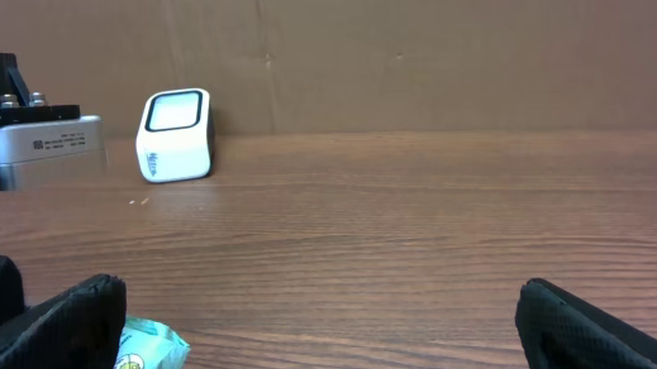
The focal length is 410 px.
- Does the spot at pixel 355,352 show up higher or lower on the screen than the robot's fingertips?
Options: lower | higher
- lower
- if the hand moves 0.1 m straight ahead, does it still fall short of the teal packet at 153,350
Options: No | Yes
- No
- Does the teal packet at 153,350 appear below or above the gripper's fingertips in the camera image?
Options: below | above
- below
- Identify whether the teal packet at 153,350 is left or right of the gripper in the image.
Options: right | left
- left
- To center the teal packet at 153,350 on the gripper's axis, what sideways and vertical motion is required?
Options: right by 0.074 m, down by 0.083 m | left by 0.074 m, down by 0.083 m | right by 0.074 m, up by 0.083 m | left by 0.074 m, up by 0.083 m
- left by 0.074 m, down by 0.083 m
